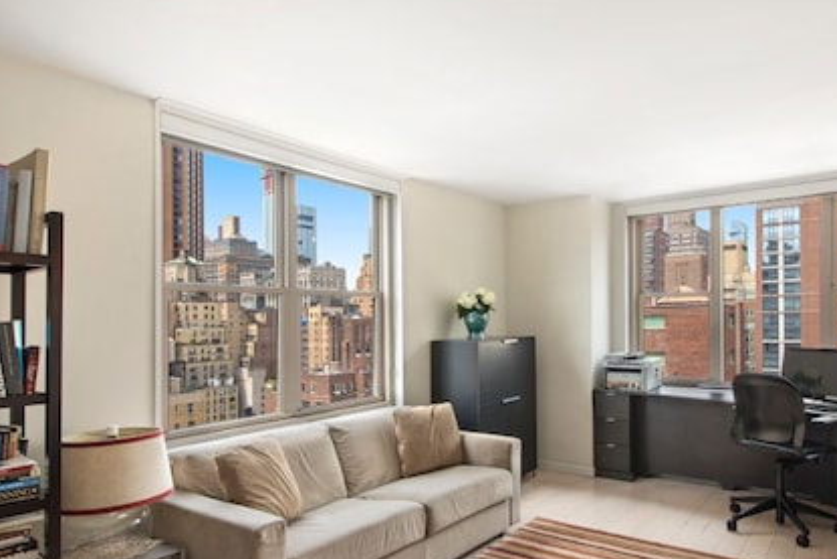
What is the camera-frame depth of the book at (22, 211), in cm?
201.0
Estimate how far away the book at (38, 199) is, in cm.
201.0
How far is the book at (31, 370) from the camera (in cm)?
204.9
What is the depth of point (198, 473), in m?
2.719
